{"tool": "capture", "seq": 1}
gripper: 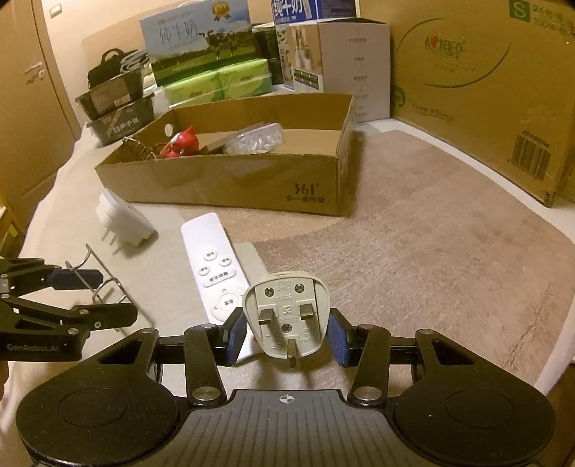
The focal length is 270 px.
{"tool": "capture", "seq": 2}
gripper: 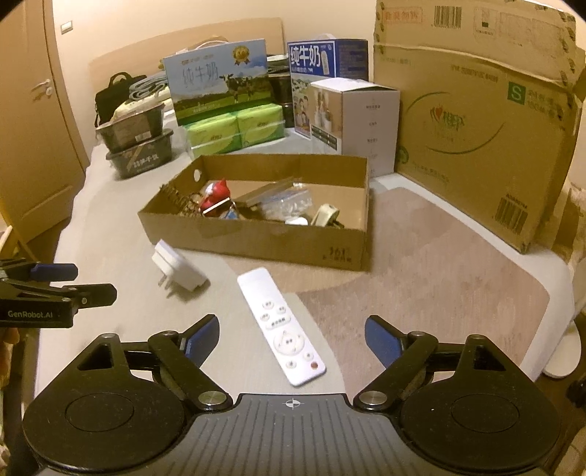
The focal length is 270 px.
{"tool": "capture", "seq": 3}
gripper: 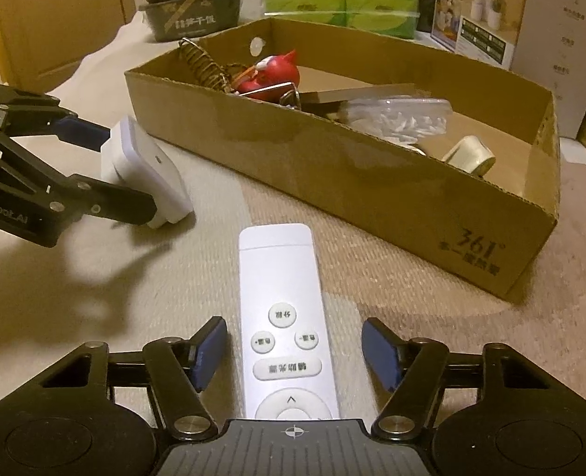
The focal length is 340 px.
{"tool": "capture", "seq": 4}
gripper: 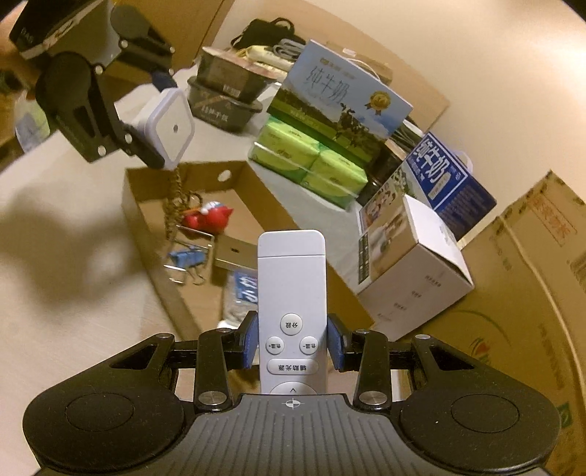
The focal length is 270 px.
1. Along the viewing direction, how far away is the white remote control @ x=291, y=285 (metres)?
0.136 meters.
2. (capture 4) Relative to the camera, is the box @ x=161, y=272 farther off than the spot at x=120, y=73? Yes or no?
No.
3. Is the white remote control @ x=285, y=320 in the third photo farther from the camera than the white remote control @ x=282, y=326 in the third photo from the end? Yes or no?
No.
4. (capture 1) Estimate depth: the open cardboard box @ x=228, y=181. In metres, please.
0.268 meters.
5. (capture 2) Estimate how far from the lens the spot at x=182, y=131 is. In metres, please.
0.643 meters.
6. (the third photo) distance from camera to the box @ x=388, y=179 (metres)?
0.171 meters.
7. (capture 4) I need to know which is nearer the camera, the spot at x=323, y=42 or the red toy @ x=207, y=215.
The red toy @ x=207, y=215.
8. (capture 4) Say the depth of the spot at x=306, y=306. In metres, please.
0.134 meters.
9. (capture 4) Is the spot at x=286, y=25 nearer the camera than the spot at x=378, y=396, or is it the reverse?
The spot at x=378, y=396.
